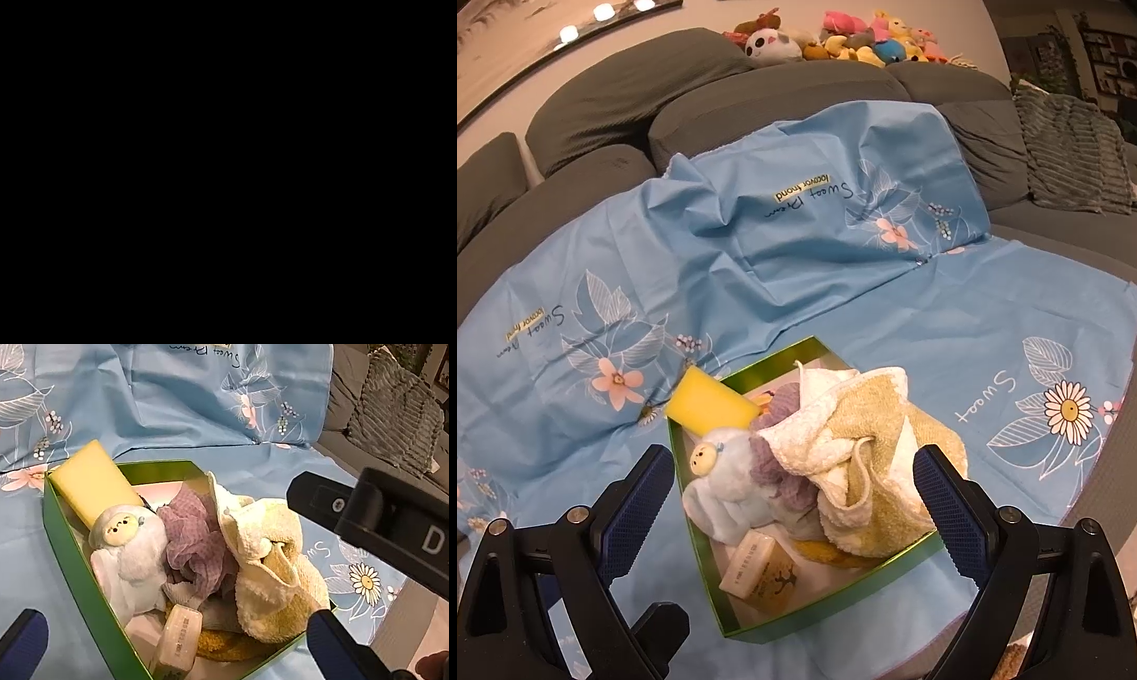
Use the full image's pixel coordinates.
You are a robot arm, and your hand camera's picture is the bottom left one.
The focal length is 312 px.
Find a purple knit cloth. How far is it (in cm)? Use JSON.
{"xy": [195, 541], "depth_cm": 25.1}
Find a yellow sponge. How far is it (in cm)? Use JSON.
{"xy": [93, 483], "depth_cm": 30.4}
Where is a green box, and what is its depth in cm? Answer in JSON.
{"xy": [99, 597], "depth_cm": 21.7}
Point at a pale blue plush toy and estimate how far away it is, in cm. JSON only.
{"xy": [129, 552], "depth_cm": 24.5}
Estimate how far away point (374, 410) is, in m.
0.992
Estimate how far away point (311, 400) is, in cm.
62.6
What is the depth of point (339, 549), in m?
0.438
